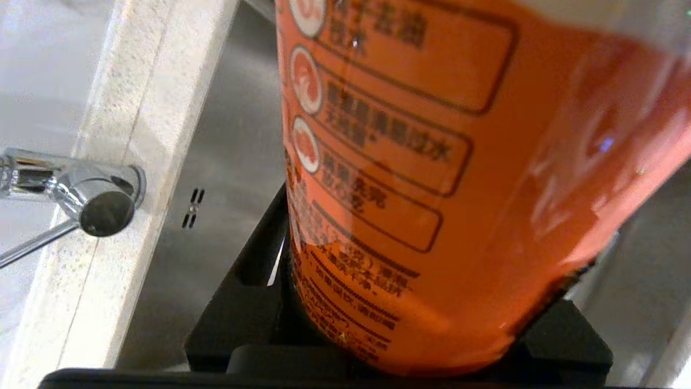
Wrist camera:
sensor-to-point at (85, 109) distance: 37.6 cm
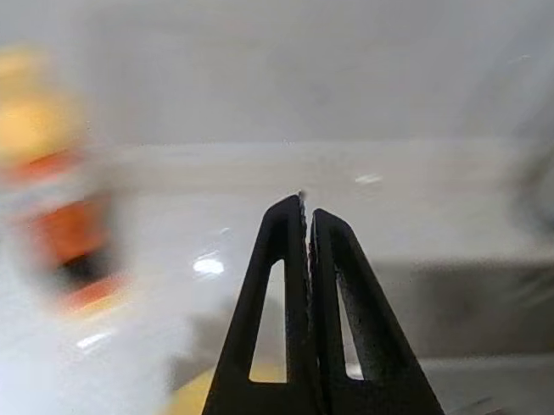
sensor-to-point at (221, 22) distance: 42.6 cm
